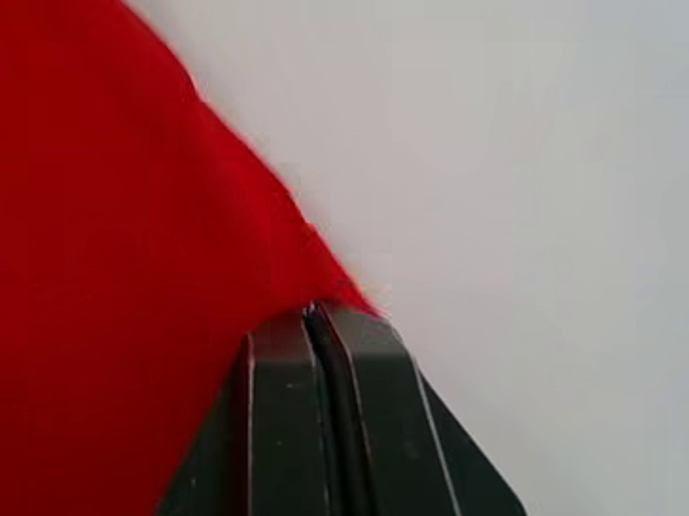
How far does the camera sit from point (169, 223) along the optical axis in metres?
0.099

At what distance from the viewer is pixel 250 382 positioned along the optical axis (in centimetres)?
7.1

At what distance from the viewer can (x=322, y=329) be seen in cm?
8.2

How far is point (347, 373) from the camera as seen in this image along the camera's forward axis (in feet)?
0.235

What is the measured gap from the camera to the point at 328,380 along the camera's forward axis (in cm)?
7.4

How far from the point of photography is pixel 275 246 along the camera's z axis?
3.89 inches

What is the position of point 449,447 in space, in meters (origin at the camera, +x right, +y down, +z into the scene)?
(0.009, 0.017, 0.067)

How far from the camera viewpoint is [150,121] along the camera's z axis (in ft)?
0.336

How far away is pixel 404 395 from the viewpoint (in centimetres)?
6.9

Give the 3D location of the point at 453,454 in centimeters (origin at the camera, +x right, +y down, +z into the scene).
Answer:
(0.9, 1.7, 6.6)

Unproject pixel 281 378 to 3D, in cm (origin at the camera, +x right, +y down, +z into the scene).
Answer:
(-0.6, 1.2, 7.2)

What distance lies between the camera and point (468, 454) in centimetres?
6.7
